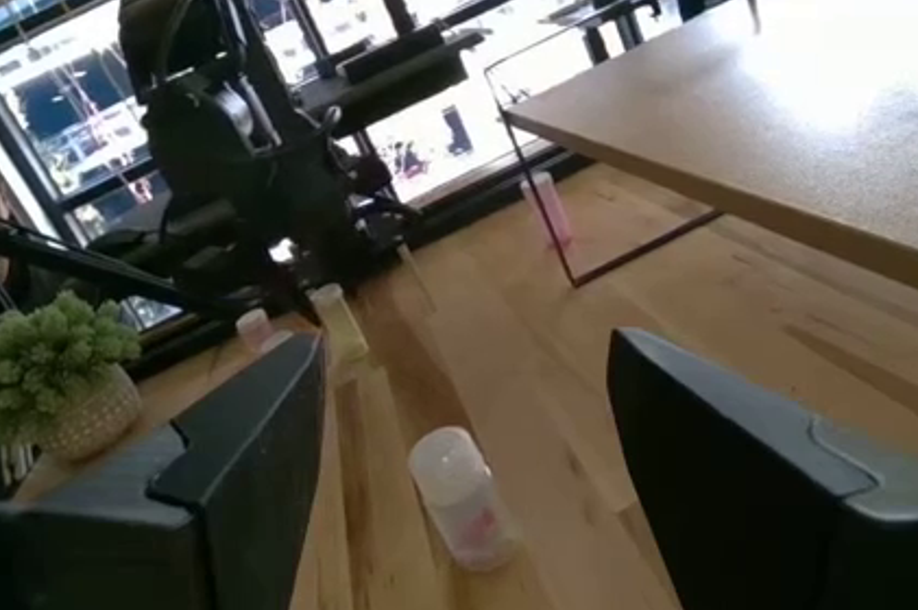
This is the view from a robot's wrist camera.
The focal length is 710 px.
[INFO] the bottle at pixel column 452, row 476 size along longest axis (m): 0.068
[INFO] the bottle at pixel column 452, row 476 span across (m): 0.031
